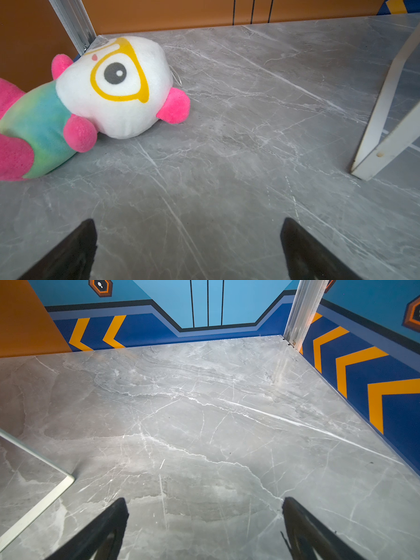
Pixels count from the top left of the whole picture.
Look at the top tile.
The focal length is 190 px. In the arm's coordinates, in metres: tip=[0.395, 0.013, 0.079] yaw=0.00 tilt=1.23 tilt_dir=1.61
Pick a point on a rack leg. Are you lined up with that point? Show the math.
Rack leg: at (385, 144)
Going straight down, the gripper lands at: (197, 256)
Error right in the image ~ 0.136 m
Error up in the image ~ 0.052 m
Image right, in the arm's axes = (cos(yaw), sin(yaw)) = (cos(0.00), sin(0.00)) = (1.000, 0.000)
Image up, in the arm's axes = (-sin(yaw), cos(yaw)) = (0.000, 1.000)
Move = error right * image right + error up * image up = 0.136 * (1.000, 0.000) + 0.052 * (0.000, 1.000) = (0.136, 0.052) m
Goal = tip + move = (0.395, 0.013) + (0.136, 0.052) = (0.531, 0.065) m
Length of the move = sqrt(0.136**2 + 0.052**2) = 0.146 m
Lined up (within 0.02 m)? 0.146 >= 0.02, so no
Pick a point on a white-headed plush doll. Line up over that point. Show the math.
White-headed plush doll: at (113, 86)
Going straight down, the gripper lands at: (197, 256)
Error right in the image ~ -0.068 m
Error up in the image ~ 0.108 m
Image right, in the arm's axes = (cos(yaw), sin(yaw)) = (cos(0.00), sin(0.00)) = (1.000, 0.000)
Image up, in the arm's axes = (-sin(yaw), cos(yaw)) = (0.000, 1.000)
Move = error right * image right + error up * image up = -0.068 * (1.000, 0.000) + 0.108 * (0.000, 1.000) = (-0.068, 0.108) m
Goal = tip + move = (0.395, 0.013) + (-0.068, 0.108) = (0.327, 0.121) m
Length of the move = sqrt((-0.068)**2 + 0.108**2) = 0.128 m
Lined up already (within 0.02 m)? 0.128 >= 0.02, so no
